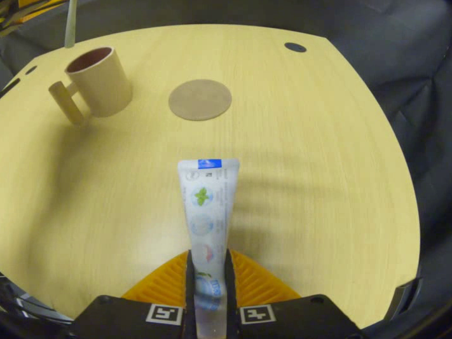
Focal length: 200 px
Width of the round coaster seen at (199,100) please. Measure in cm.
9.5 centimetres

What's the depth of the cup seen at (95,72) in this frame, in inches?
8.3 inches

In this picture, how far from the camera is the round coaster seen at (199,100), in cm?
29.3 centimetres

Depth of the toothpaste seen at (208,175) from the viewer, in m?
0.120 metres

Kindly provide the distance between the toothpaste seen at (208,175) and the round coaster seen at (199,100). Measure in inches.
8.2 inches

